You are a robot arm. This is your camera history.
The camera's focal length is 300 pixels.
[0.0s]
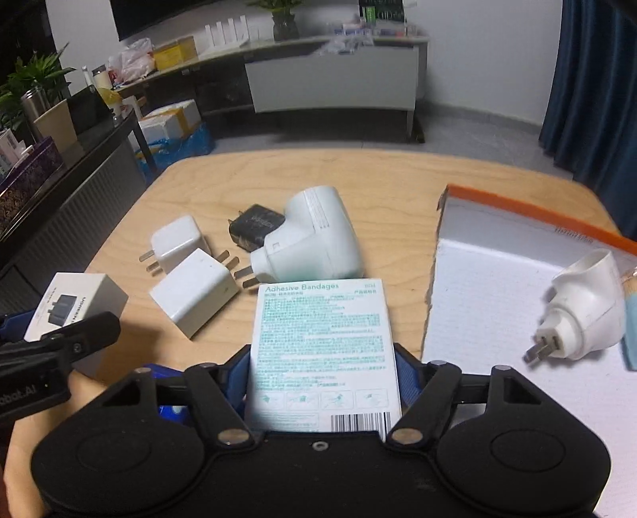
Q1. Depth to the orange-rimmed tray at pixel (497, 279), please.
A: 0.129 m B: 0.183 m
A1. B

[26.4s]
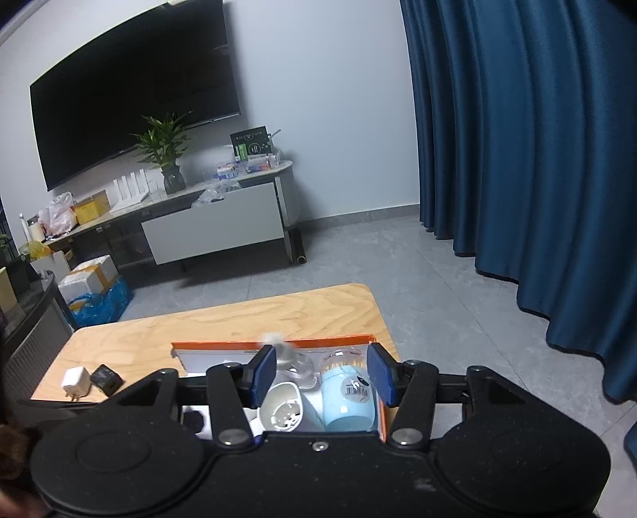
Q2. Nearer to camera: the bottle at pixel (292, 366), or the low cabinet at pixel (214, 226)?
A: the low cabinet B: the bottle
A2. B

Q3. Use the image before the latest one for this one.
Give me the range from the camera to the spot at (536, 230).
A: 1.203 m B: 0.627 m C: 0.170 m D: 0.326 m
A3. C

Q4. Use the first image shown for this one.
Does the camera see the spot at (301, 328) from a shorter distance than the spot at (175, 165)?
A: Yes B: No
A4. A

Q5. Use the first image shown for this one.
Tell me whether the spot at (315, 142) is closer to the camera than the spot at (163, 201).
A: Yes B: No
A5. B

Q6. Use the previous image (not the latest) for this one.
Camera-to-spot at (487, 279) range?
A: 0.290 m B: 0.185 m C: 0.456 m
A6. B

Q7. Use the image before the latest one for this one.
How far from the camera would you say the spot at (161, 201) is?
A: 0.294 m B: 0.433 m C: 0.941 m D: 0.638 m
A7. A

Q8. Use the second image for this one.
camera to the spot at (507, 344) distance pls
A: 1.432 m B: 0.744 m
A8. B

